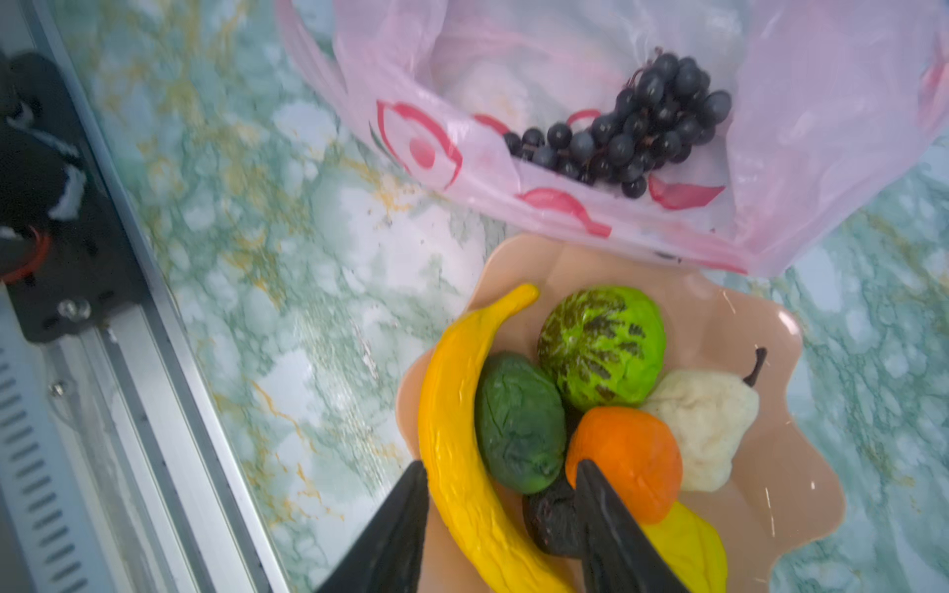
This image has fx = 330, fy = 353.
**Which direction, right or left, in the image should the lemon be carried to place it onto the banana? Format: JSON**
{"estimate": "left"}

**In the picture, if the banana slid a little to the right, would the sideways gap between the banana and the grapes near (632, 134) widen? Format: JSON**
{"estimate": "no"}

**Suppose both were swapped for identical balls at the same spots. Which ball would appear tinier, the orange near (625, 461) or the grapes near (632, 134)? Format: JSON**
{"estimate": "the grapes"}

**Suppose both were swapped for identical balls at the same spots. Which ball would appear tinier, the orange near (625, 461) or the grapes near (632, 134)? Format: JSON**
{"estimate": "the grapes"}

